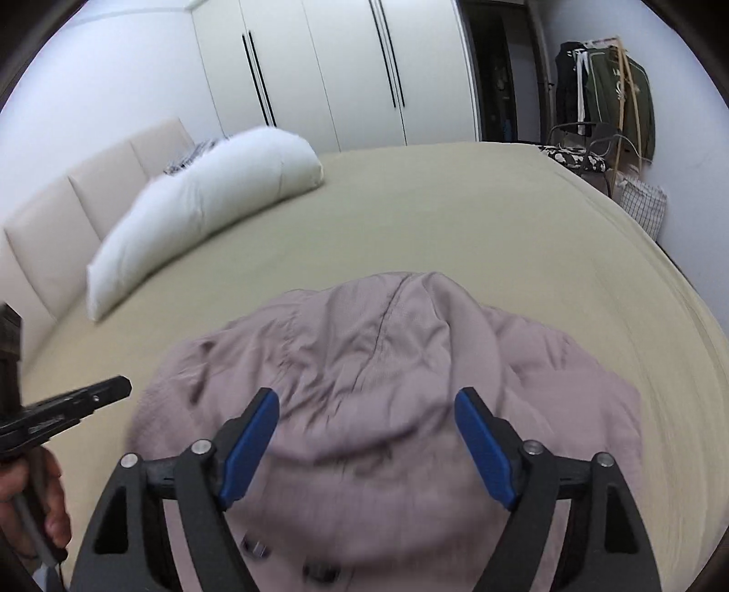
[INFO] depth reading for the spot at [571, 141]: 142 cm.
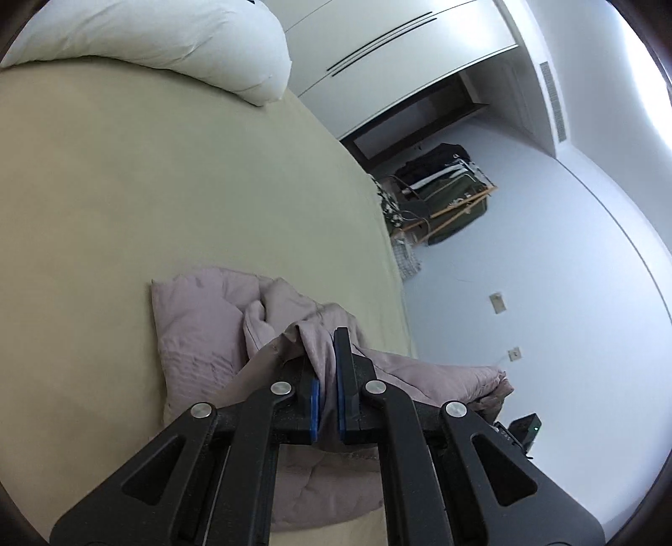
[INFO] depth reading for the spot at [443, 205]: 224 cm.
